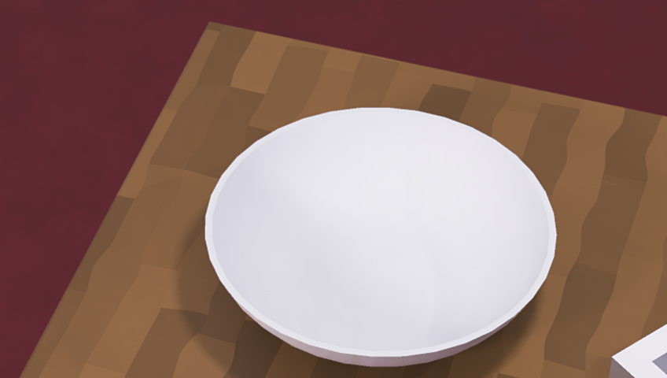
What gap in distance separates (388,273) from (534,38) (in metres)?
1.36

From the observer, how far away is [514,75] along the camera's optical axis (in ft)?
7.66

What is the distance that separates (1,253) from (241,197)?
113.8cm

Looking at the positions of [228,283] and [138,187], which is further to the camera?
[138,187]

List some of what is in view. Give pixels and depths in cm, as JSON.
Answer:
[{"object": "bowl", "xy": [380, 235], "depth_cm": 105.8}]

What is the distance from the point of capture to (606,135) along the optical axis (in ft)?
3.66

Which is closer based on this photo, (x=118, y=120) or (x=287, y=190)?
(x=287, y=190)

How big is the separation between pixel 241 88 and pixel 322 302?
0.15 meters

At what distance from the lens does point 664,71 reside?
234.4cm

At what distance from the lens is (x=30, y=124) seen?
227.4cm

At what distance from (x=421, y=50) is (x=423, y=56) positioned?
10mm

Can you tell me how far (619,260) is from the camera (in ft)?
3.46

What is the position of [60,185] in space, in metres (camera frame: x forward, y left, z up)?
(2.212, 0.262, 0.003)

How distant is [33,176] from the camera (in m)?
2.22

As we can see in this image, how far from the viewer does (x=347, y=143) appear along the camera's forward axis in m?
1.07

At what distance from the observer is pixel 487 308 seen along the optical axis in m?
1.02

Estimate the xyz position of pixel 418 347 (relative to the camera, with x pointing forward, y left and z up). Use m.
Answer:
(1.005, -0.037, -0.069)
